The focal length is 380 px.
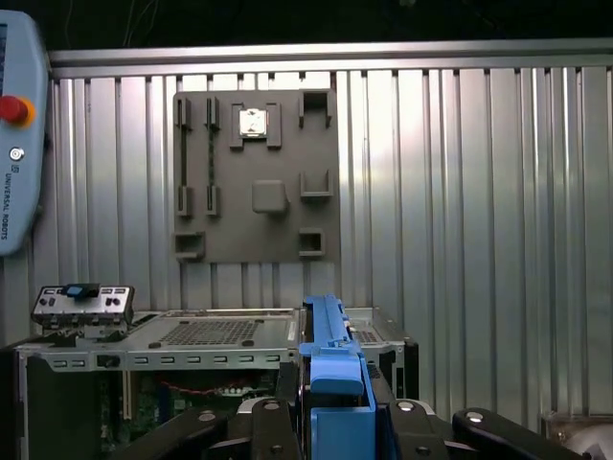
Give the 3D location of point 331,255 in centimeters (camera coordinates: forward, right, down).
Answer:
(48.4, 3.2, 2.6)

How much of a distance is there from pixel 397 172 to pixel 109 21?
52.74 inches

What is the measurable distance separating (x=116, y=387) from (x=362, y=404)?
44.3 centimetres

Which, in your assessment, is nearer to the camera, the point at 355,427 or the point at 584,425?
the point at 355,427

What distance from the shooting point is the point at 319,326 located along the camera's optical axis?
19.1cm

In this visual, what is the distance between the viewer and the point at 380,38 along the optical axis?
131.1cm

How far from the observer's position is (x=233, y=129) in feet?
1.536

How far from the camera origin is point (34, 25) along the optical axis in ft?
1.493

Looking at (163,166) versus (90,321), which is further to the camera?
(163,166)

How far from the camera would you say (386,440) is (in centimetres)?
10.8

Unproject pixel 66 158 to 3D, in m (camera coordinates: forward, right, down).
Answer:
(0.486, -0.311, -0.099)

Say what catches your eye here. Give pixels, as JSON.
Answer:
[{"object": "grey parts tray", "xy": [254, 176]}]

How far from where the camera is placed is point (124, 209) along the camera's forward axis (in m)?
0.487

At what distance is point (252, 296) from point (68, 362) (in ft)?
0.716

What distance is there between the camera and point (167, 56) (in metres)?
0.485

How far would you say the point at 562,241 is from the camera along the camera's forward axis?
48.9 centimetres

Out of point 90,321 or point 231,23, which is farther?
point 231,23

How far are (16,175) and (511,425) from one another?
1.797 feet
